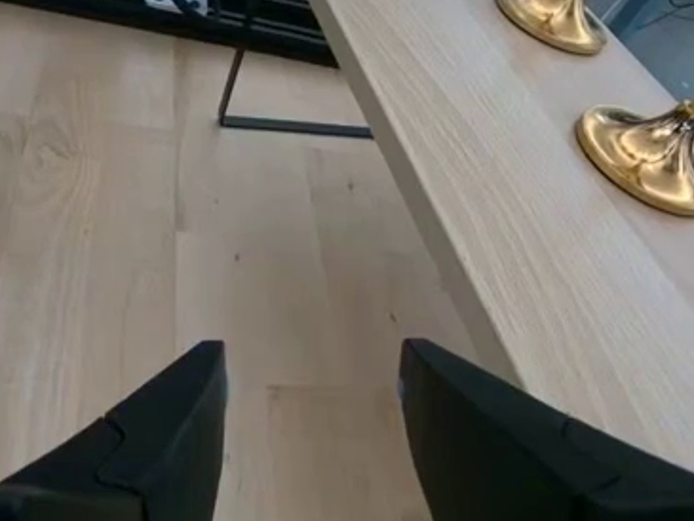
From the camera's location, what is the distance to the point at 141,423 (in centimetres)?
6.9

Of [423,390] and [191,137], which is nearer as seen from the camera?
[423,390]

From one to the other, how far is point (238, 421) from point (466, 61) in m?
0.203

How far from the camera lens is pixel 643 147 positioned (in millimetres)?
279

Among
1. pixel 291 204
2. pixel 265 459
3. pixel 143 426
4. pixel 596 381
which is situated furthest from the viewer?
pixel 291 204

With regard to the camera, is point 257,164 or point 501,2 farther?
point 257,164

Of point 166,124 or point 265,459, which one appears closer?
point 265,459

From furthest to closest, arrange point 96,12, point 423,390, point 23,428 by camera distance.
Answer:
point 96,12, point 23,428, point 423,390

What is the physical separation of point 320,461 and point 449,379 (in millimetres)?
230

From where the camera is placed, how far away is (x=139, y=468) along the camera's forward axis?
0.059 meters

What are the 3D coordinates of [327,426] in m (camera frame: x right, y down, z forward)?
(-0.011, 0.085, 0.317)

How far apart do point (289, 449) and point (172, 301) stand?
10.0cm

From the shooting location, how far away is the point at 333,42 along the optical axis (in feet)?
0.928

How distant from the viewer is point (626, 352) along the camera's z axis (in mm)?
208

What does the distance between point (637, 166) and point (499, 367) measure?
13.3cm

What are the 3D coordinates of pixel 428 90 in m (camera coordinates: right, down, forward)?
(0.033, -0.072, 0.268)

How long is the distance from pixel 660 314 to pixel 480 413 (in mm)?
173

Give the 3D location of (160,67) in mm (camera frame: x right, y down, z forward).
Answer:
(-141, -146, 449)

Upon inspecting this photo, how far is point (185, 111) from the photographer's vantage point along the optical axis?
427 millimetres

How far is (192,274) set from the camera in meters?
0.342

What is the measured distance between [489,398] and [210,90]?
16.40 inches

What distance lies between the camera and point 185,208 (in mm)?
370

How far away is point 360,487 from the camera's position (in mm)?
304
